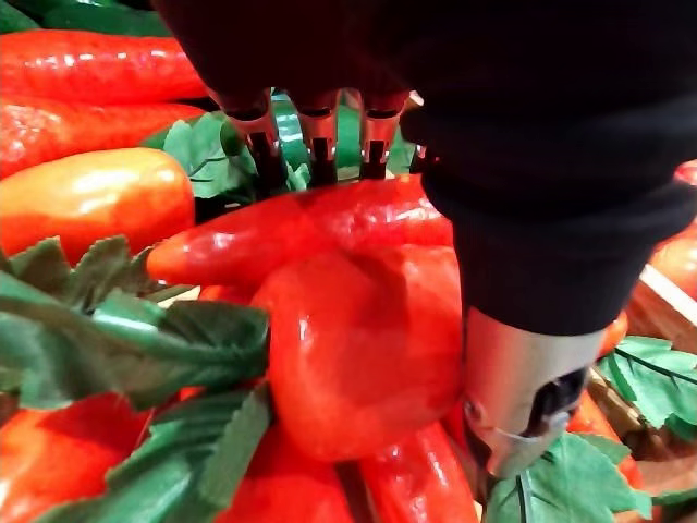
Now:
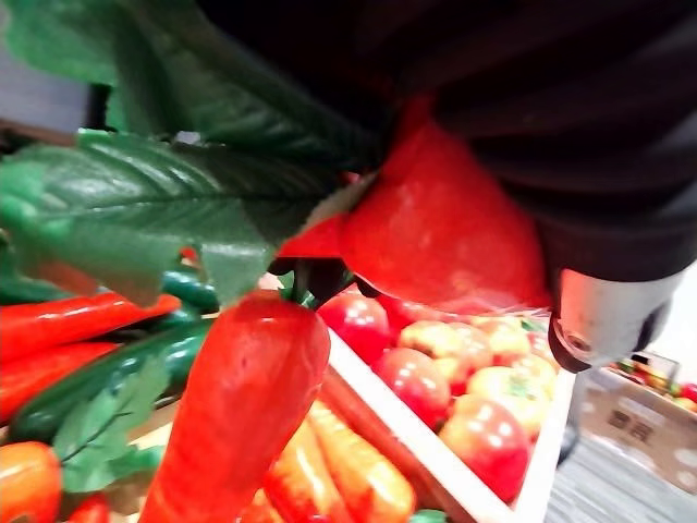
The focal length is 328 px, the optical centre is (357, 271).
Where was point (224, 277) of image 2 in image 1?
moved
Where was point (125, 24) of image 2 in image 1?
moved
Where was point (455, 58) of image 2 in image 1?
on the gripper
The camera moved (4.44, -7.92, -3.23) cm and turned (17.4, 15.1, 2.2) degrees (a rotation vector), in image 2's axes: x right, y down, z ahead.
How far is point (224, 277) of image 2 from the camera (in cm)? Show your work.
Match in image 1: it moved, so can't triangulate
Estimated depth: about 6.6 cm
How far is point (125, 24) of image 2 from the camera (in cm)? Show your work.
Match in image 1: it moved, so can't triangulate
Estimated depth: about 5.9 cm
